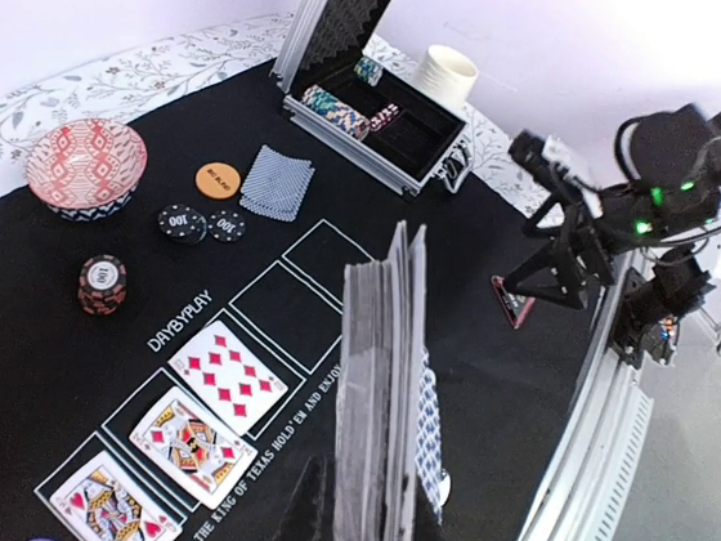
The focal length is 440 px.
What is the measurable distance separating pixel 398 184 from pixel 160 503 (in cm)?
42.1

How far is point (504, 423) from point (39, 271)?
1.524 ft

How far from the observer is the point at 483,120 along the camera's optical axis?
718 mm

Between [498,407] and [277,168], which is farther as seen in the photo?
[277,168]

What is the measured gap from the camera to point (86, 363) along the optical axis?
30.1cm

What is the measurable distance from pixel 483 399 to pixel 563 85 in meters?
0.566

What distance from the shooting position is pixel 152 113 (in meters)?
0.455

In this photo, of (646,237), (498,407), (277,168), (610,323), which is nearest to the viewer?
(646,237)

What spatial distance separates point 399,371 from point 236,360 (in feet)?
0.975

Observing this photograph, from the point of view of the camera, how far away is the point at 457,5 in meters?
0.697

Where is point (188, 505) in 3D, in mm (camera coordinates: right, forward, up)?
(-126, 278, -175)

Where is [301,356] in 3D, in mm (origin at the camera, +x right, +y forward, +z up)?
(-51, 378, -75)

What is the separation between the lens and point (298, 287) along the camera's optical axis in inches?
16.26

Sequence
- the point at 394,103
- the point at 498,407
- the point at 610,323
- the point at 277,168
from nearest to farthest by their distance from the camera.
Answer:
the point at 498,407 < the point at 277,168 < the point at 610,323 < the point at 394,103

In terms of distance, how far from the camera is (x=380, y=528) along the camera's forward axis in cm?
7.3

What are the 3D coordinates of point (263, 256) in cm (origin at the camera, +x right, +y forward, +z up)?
(-9.4, 41.6, 1.3)

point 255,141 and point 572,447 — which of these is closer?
point 572,447

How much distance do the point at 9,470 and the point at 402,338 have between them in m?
0.331

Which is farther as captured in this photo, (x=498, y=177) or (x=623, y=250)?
(x=498, y=177)

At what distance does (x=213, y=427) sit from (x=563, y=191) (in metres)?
0.343

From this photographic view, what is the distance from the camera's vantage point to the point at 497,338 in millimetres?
468

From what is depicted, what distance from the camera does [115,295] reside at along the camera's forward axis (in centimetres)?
31.6

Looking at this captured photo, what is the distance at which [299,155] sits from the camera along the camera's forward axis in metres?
0.507
